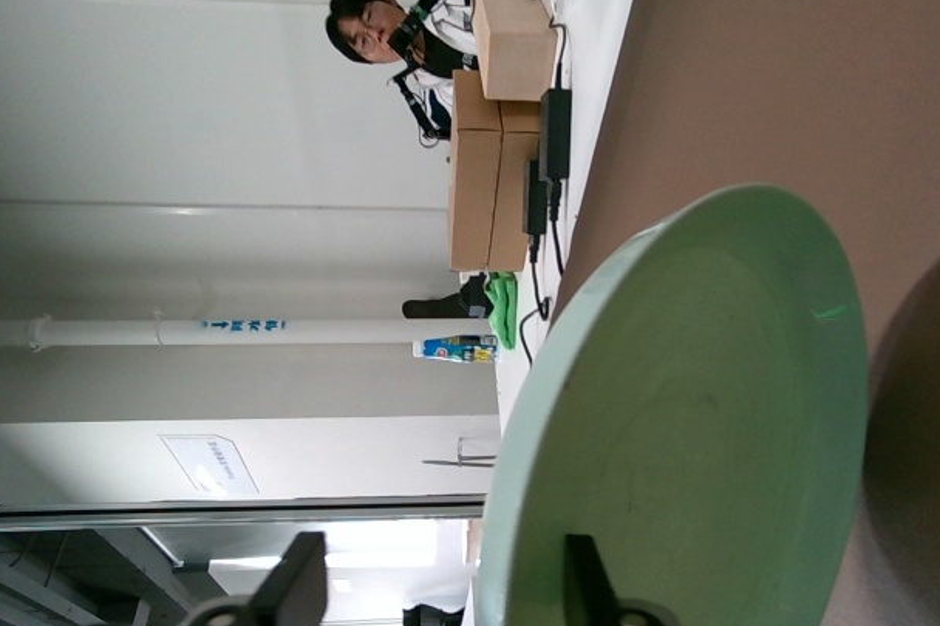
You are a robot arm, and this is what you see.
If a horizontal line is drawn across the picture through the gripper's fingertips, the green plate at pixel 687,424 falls above it.
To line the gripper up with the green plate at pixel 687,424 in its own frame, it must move 3.3 centimetres up.
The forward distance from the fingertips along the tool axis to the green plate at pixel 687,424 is 2.2 centimetres.
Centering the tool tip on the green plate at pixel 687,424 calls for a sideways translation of 7.3 centimetres right.
